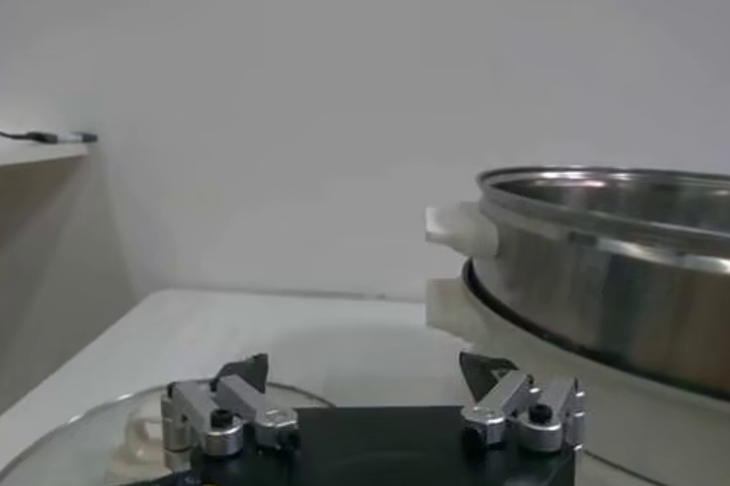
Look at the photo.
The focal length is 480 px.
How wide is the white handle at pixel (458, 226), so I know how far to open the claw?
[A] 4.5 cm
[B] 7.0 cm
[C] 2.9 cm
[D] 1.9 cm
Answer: A
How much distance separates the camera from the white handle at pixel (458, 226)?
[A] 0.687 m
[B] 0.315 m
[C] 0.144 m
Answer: B
